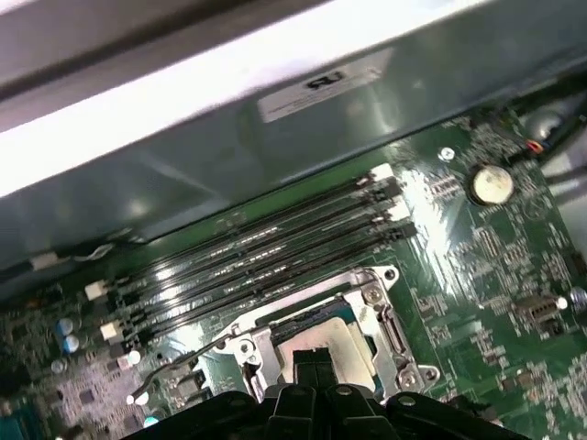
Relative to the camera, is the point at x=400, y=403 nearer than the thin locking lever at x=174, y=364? yep
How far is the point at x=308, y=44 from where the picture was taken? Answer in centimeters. 6.5 centimeters
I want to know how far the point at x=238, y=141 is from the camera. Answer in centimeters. 9.6 centimeters
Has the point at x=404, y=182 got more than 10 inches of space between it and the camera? nope
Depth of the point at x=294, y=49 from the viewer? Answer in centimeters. 6.5 centimeters
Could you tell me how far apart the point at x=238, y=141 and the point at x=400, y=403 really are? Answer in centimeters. 8.7 centimeters
